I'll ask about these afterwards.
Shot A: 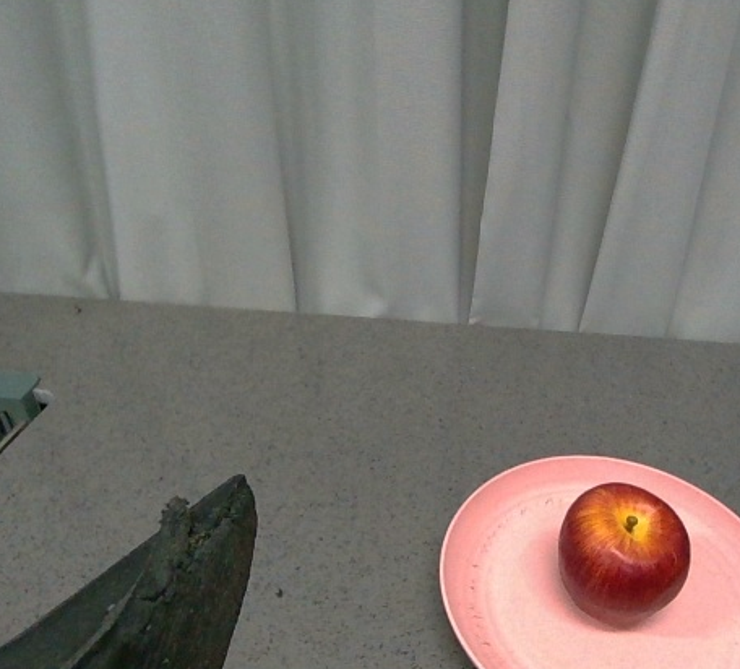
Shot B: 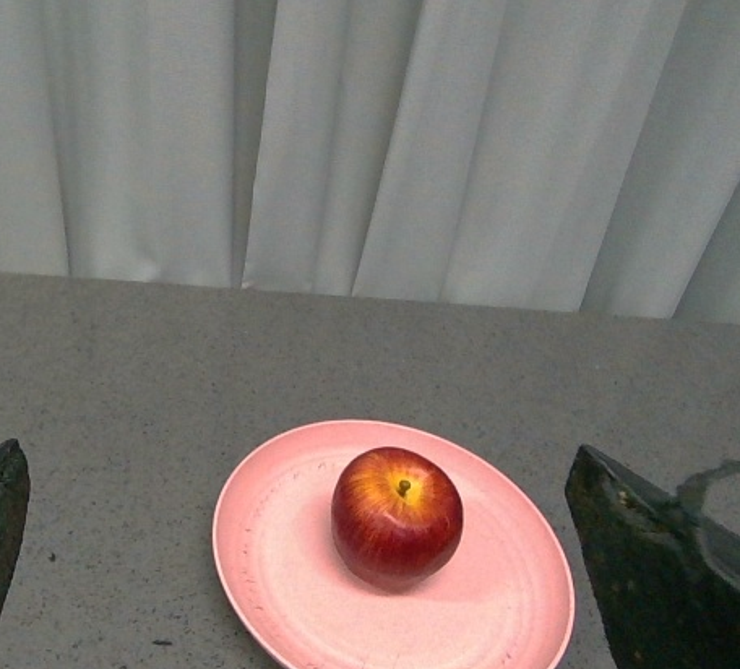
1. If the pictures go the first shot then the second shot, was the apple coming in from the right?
Yes
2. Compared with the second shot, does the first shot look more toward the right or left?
Left
